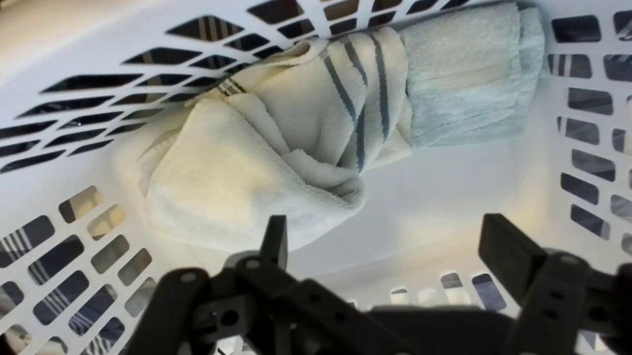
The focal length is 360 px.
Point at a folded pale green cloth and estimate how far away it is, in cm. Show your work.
Location: (464, 79)
Endpoints: (406, 79), (541, 69)
Size in pixels = √((541 − 406)² + (79 − 69)²) = 135 px
True size ≈ 12.8 cm
Depth = focal length × true size / size in pixels = 360 × 12.8 / 135 = 34.1 cm
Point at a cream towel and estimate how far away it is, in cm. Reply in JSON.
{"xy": [212, 178], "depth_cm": 31.4}
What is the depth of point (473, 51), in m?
0.337
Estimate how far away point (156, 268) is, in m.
0.451
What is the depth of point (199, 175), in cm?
31.9
